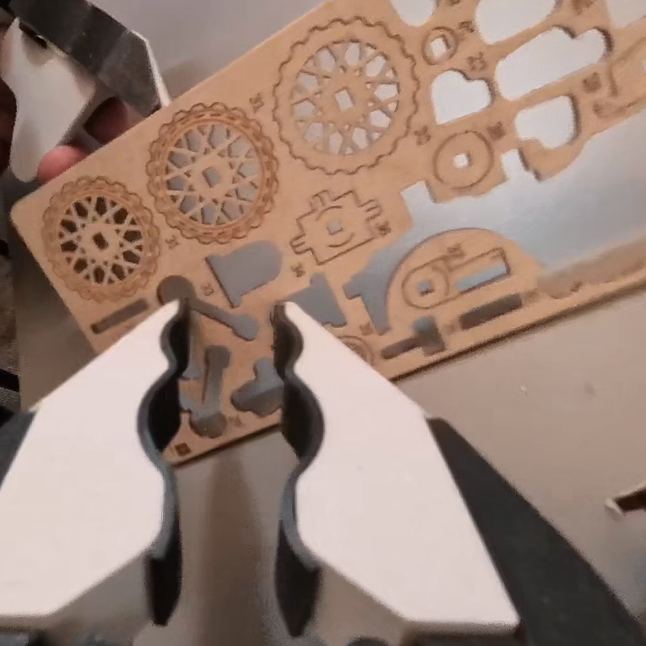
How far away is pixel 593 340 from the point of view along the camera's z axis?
14.8 centimetres

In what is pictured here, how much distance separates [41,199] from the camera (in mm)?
139

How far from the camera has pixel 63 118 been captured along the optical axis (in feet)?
0.542

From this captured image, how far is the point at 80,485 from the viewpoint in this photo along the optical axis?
74mm

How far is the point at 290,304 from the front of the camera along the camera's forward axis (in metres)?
0.129

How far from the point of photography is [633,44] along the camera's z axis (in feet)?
0.434

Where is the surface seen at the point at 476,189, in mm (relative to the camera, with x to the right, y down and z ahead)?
(35, -31, 142)

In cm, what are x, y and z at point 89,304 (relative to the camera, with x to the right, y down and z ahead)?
(-6.8, -0.5, 15.0)

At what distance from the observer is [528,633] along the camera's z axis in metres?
0.065

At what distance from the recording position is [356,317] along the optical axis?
15.6 centimetres

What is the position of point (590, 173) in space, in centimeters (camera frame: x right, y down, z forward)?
(6.9, -3.9, 16.6)

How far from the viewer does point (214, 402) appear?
6.64 inches
